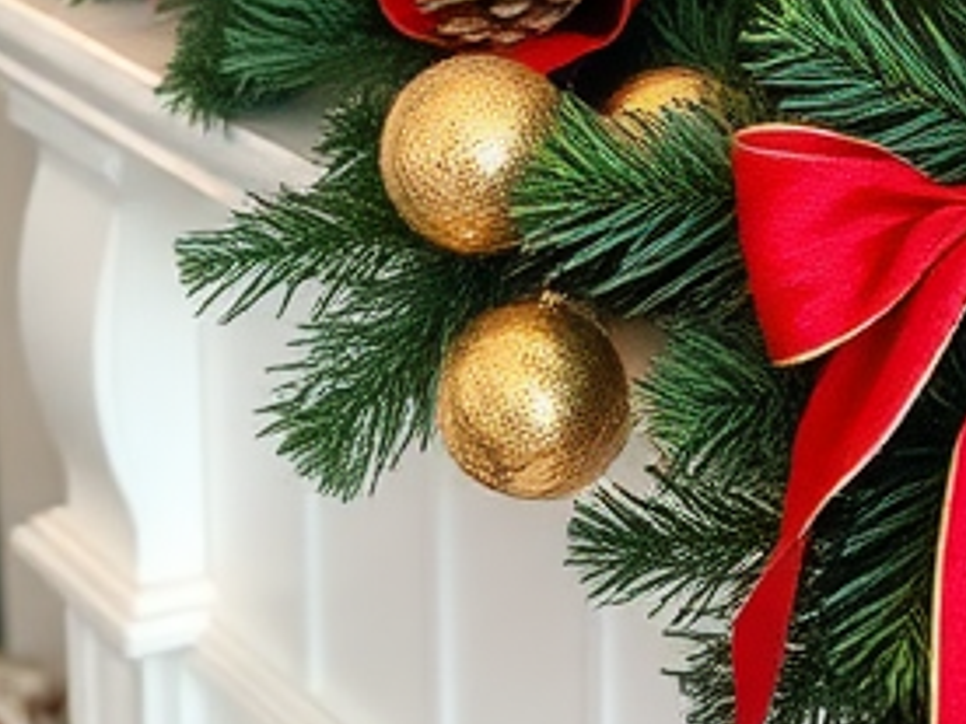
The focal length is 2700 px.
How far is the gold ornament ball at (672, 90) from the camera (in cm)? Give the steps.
Opposite edges: (605, 101), (725, 87)
Physical span ≈ 3.4 cm
Span in pixels = √((725 − 605)² + (101 − 87)²) = 121 px
Depth = focal length × physical span / span in pixels = 2700 × 3.4 / 121 = 75.9 cm
